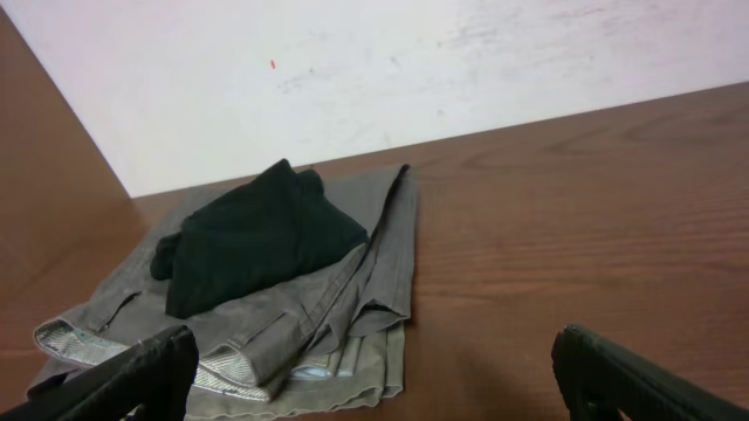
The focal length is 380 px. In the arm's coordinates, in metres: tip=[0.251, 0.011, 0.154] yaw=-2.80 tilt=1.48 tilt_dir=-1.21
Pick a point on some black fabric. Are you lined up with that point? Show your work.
Black fabric: pixel (269, 233)
Where the gripper would land if lowered vertically: below the image
Gap right in the image ≈ -0.118 m
Gap up in the image ≈ 0.213 m
Image right, in the arm's axes = (cos(yaw), sin(yaw)) = (cos(-2.80), sin(-2.80)) = (-0.942, -0.335)
Image up, in the arm's axes = (-sin(yaw), cos(yaw)) = (0.335, -0.942)
Move = gap right × image right + gap up × image up = -0.118 × (-0.942, -0.335) + 0.213 × (0.335, -0.942) = (0.183, -0.161) m
New position = tip + move = (0.251, 0.011) + (0.183, -0.161) = (0.434, -0.150) m
Distance to move = √(0.183² + (-0.161)²) = 0.244 m
Lined up (within 0.02 m)? 0.244 ≥ 0.02, so no
